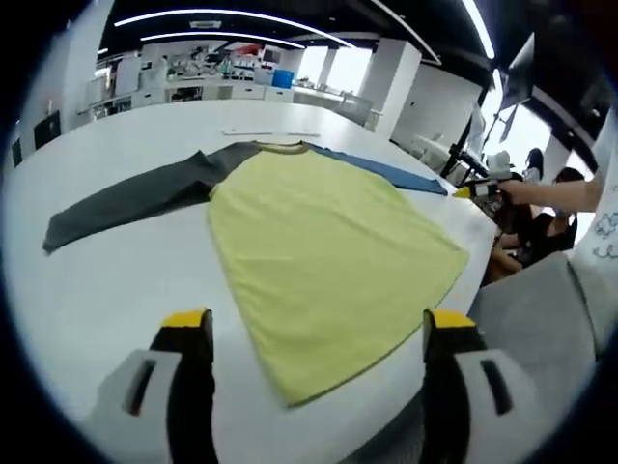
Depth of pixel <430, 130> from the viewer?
401.0 cm
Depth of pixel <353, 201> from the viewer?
33.2 cm
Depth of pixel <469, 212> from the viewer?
51.7 cm
